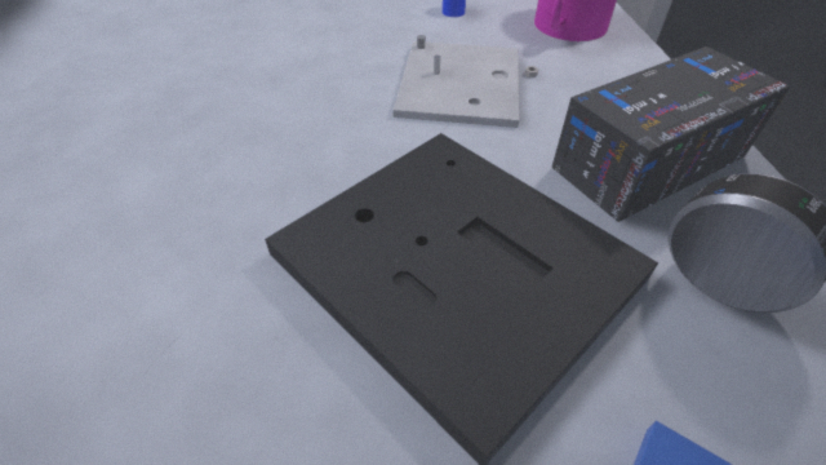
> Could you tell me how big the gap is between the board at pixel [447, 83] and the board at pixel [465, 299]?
4.1 cm
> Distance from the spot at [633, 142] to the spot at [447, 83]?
21.9 cm
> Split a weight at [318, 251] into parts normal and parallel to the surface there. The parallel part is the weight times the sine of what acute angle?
0 deg
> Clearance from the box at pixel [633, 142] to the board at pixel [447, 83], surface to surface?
6.1 cm
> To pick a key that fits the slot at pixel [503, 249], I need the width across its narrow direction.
2.3 cm
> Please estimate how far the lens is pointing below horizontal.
48 deg
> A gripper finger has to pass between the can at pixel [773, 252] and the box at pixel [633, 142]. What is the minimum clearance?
3.2 cm
